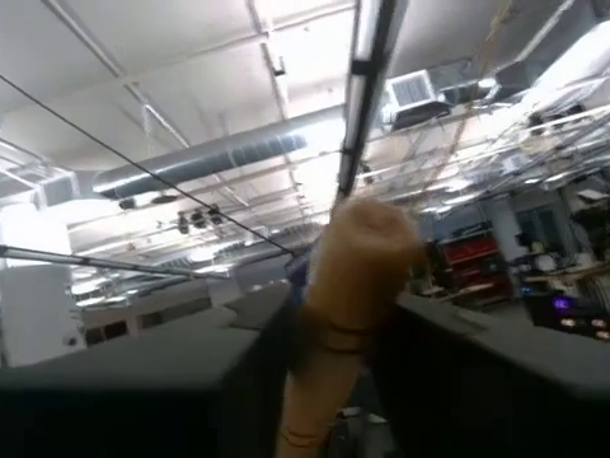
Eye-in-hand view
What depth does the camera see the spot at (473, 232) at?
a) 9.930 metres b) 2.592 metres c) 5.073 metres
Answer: c)
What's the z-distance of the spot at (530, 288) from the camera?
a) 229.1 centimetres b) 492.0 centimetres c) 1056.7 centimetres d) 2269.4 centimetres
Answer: b)
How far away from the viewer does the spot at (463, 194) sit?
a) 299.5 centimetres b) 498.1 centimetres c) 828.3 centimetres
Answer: b)
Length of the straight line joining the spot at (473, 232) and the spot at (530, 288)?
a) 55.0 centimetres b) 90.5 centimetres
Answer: b)
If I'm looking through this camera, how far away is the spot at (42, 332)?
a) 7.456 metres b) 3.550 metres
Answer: b)
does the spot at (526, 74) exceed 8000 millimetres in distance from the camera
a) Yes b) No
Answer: b)
